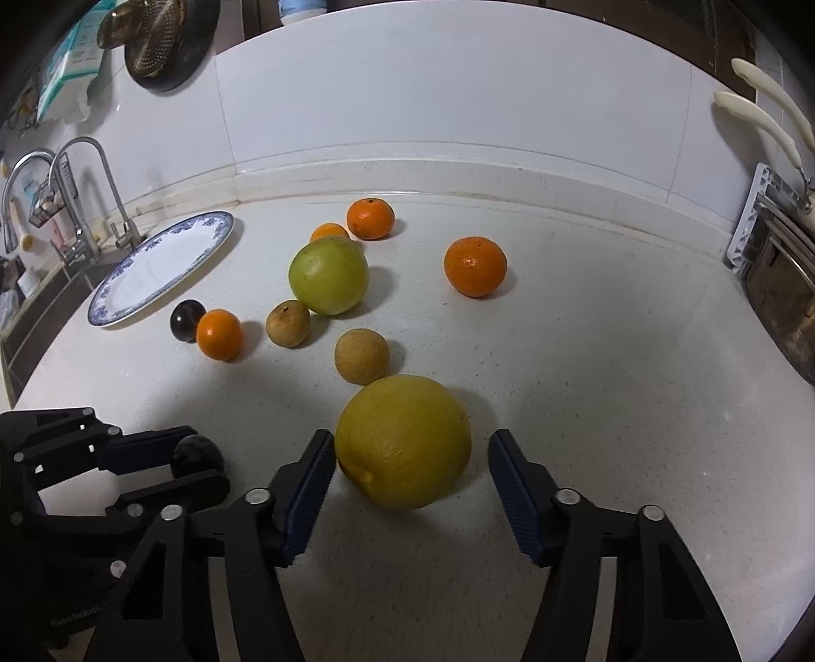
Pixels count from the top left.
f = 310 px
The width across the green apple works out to 4.7 cm.
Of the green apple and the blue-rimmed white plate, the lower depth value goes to the green apple.
